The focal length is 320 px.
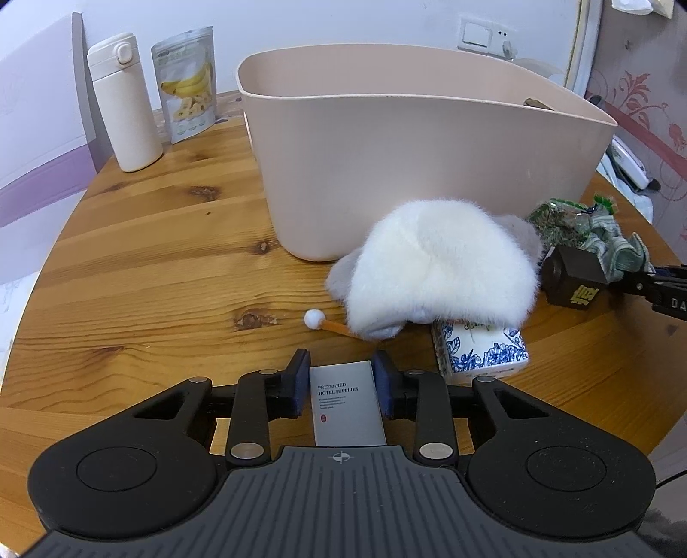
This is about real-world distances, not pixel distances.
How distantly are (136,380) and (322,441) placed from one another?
12.6 centimetres

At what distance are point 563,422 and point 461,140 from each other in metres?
0.14

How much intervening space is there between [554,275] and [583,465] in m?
0.18

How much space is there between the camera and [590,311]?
192 millimetres

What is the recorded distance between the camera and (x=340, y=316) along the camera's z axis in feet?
0.64

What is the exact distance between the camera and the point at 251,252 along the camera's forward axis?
232 mm

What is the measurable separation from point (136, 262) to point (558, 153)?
1.081 feet

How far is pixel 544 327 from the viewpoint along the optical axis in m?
0.19

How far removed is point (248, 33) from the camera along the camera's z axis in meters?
0.46

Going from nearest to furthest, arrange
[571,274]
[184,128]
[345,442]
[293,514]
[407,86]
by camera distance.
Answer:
[293,514] < [345,442] < [571,274] < [407,86] < [184,128]

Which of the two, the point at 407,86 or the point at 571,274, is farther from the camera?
the point at 407,86

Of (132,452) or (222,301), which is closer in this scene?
(132,452)

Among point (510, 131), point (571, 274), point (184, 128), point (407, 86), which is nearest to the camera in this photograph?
point (510, 131)

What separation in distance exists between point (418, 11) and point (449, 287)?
672mm

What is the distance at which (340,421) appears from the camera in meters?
0.12

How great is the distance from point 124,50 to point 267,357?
0.36 metres

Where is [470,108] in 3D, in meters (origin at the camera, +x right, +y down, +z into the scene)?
(0.063, -0.085, 0.131)

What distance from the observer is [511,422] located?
0.216ft

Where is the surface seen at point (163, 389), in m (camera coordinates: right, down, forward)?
(-0.104, 0.063, 0.160)

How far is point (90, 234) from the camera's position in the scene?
255 mm

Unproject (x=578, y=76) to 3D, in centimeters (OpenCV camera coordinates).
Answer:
(67.3, -58.4, 57.8)

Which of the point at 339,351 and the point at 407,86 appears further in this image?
the point at 407,86

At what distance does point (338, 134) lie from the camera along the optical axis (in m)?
0.14
